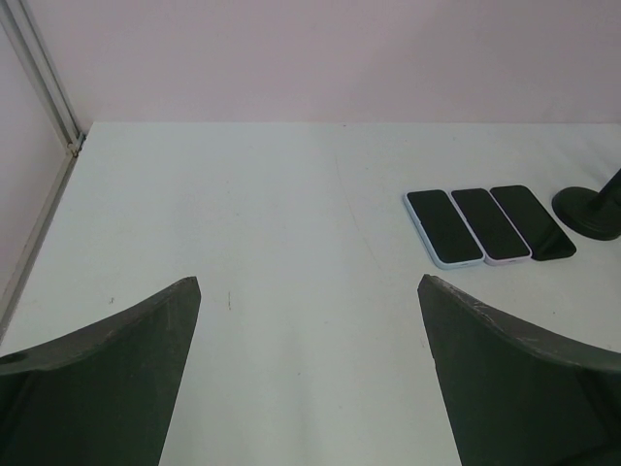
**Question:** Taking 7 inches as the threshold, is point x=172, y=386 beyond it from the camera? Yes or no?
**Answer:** no

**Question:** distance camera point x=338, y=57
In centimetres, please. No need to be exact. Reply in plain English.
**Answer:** The distance between the lens and point x=338, y=57 is 64 centimetres.

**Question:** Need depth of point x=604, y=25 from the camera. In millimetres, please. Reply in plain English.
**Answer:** The camera sees point x=604, y=25 at a depth of 659 millimetres.

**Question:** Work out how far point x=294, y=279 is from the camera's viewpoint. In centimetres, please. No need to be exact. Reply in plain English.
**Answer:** Relative to the camera, point x=294, y=279 sits at a depth of 50 centimetres.

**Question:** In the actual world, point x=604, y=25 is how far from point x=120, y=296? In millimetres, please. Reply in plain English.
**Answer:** The straight-line distance between point x=604, y=25 and point x=120, y=296 is 887 millimetres.

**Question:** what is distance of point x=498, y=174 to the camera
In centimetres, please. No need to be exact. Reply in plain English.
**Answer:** From the viewpoint of this photo, point x=498, y=174 is 68 centimetres away.

